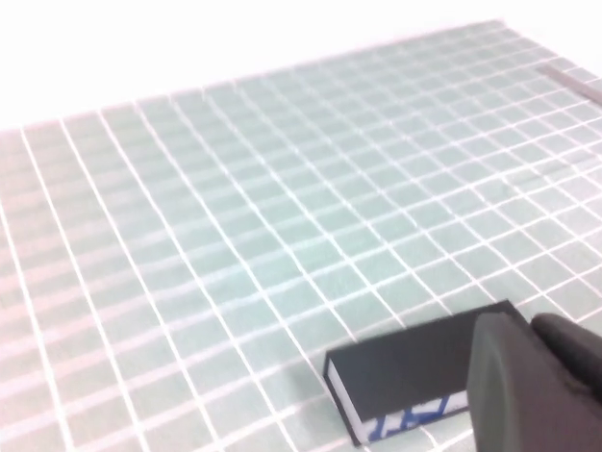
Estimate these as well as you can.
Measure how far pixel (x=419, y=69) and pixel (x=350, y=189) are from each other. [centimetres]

30.0

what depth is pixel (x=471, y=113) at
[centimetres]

76.9

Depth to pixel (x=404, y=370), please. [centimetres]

43.7

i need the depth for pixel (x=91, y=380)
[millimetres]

464

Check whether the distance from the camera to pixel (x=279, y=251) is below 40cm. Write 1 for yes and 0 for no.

0

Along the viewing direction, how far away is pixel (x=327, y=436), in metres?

0.432

